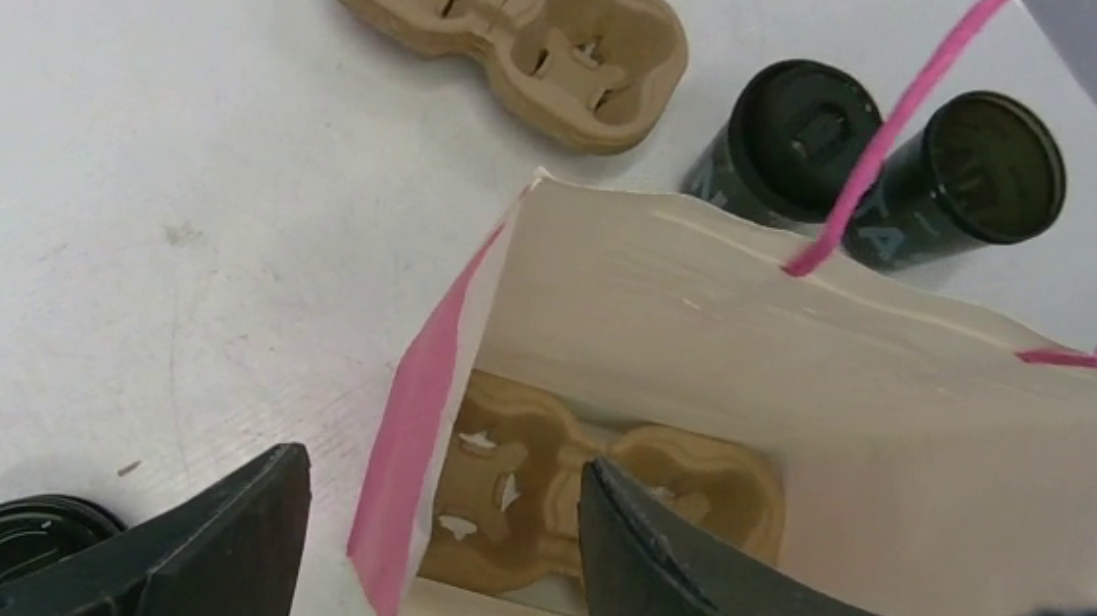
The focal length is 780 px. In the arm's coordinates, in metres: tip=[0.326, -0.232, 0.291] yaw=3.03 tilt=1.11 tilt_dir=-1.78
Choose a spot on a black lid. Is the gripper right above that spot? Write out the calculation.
Black lid: pixel (6, 542)
Spot straight below the gripper: (356, 519)
Offset right in the image ≈ -0.156 m
Offset up in the image ≈ -0.015 m
Image right, in the arm's axes = (cos(yaw), sin(yaw)) = (cos(3.03), sin(3.03)) = (-0.994, 0.111)
Image up, in the arm's axes = (-sin(yaw), cos(yaw)) = (-0.111, -0.994)
Move = offset right · image right + offset up · image up = -0.156 · (-0.994, 0.111) + (-0.015) · (-0.111, -0.994) = (0.157, -0.002) m
Target = tip + move = (0.326, -0.232) + (0.157, -0.002) = (0.483, -0.234) m
Distance to move = √(0.157² + (-0.002)²) = 0.157 m
Lined up (within 0.02 m)? 0.157 ≥ 0.02, so no
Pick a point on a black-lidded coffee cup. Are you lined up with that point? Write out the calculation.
Black-lidded coffee cup: pixel (805, 120)
Spot straight below the gripper: (356, 519)
Offset right in the image ≈ 0.214 m
Offset up in the image ≈ 0.202 m
Image right, in the arm's axes = (cos(yaw), sin(yaw)) = (cos(3.03), sin(3.03)) = (-0.994, 0.111)
Image up, in the arm's axes = (-sin(yaw), cos(yaw)) = (-0.111, -0.994)
Move = offset right · image right + offset up · image up = 0.214 · (-0.994, 0.111) + 0.202 · (-0.111, -0.994) = (-0.235, -0.177) m
Target = tip + move = (0.326, -0.232) + (-0.235, -0.177) = (0.091, -0.409) m
Distance to move = √((-0.235)² + (-0.177)²) = 0.294 m
Lined up (within 0.02 m)? 0.294 ≥ 0.02, so no
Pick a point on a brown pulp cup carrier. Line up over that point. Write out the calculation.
Brown pulp cup carrier: pixel (581, 51)
Spot straight below the gripper: (356, 519)
Offset right in the image ≈ 0.124 m
Offset up in the image ≈ 0.287 m
Image right, in the arm's axes = (cos(yaw), sin(yaw)) = (cos(3.03), sin(3.03)) = (-0.994, 0.111)
Image up, in the arm's axes = (-sin(yaw), cos(yaw)) = (-0.111, -0.994)
Move = offset right · image right + offset up · image up = 0.124 · (-0.994, 0.111) + 0.287 · (-0.111, -0.994) = (-0.155, -0.272) m
Target = tip + move = (0.326, -0.232) + (-0.155, -0.272) = (0.171, -0.504) m
Distance to move = √((-0.155)² + (-0.272)²) = 0.313 m
Lined up before the move (within 0.02 m)? 0.313 ≥ 0.02, so no
